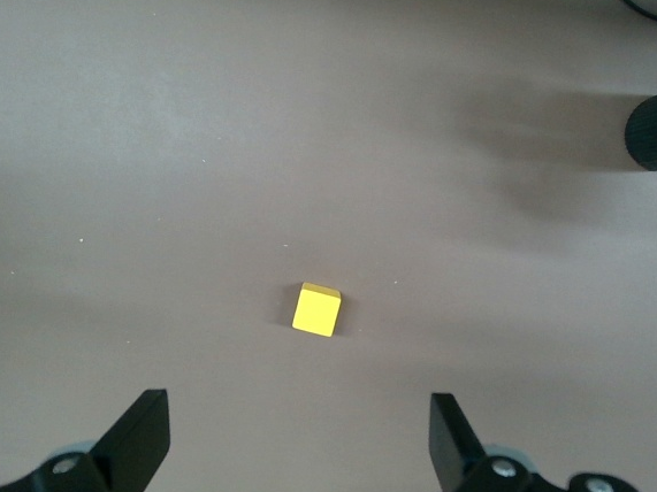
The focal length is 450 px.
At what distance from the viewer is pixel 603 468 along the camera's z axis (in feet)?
1.976

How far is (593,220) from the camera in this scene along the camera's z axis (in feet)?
1.866

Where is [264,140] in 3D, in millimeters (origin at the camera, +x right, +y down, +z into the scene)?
(-81, -133, 563)

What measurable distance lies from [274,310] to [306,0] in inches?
15.50

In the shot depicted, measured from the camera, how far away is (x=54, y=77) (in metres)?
0.558

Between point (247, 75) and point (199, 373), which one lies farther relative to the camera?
point (199, 373)

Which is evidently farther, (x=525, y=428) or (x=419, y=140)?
(x=525, y=428)

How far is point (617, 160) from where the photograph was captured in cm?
56.1

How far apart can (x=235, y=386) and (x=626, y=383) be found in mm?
525

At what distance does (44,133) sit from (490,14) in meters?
0.583

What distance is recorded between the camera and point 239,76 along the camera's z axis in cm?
55.5

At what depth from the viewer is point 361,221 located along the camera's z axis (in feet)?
1.878

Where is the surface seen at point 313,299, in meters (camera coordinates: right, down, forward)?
(-0.018, 0.066, 0.548)

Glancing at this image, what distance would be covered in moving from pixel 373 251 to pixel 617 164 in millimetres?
332

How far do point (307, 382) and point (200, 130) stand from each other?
0.356m

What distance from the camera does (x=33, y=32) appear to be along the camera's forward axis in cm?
55.2

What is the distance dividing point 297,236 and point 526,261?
0.299 metres

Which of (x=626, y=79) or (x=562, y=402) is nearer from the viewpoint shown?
(x=626, y=79)

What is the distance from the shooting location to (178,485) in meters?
0.612

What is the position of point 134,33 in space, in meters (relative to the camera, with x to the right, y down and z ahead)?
(-0.243, -0.265, 0.551)

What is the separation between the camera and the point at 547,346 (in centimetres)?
58.6
